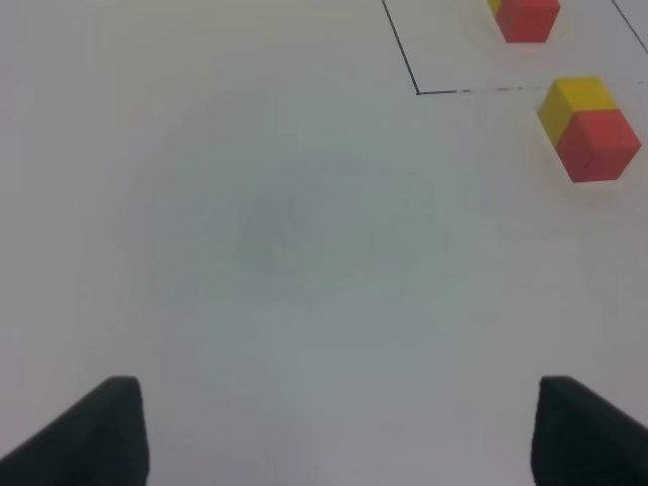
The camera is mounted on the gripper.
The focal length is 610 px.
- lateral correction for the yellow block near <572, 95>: Right
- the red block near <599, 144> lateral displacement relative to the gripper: 199 mm right
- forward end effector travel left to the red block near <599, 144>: 350 mm
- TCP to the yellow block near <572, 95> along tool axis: 395 mm
